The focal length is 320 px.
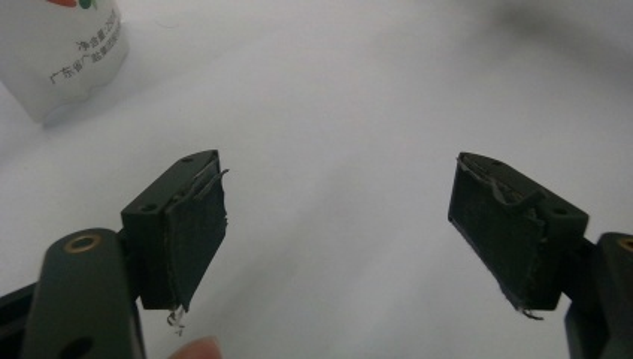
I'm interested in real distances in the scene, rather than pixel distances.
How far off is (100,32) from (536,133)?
10.84 inches

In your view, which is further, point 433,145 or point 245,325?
point 433,145

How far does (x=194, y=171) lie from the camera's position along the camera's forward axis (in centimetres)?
8.7

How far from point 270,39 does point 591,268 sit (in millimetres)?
221

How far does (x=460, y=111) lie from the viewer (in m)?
0.222

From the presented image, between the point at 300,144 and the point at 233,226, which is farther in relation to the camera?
the point at 300,144

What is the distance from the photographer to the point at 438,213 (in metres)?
0.175

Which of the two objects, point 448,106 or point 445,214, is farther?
point 448,106

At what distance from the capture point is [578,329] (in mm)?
65

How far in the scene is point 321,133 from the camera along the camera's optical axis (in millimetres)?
192

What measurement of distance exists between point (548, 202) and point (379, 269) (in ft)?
0.299

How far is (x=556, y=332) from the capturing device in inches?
5.91

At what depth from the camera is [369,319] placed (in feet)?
0.460

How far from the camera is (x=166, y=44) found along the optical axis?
8.32 inches

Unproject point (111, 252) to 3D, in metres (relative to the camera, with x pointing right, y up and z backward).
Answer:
(-0.042, -0.015, -0.066)

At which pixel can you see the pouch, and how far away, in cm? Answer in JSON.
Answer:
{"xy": [64, 51], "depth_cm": 15.4}

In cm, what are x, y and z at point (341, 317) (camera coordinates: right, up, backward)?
(1.1, -6.0, -13.9)

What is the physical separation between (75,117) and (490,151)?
0.797 ft
